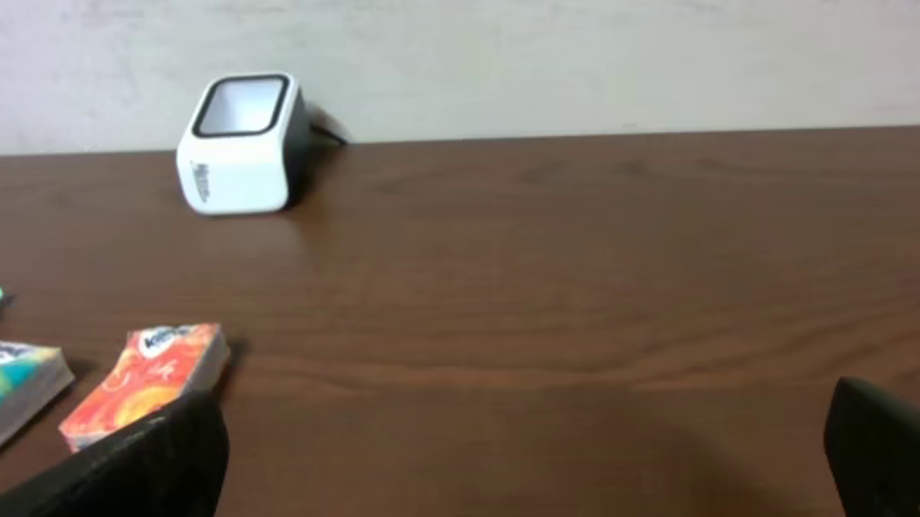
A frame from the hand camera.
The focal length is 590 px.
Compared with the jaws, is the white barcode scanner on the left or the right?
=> left
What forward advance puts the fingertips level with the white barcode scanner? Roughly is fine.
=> 385 millimetres
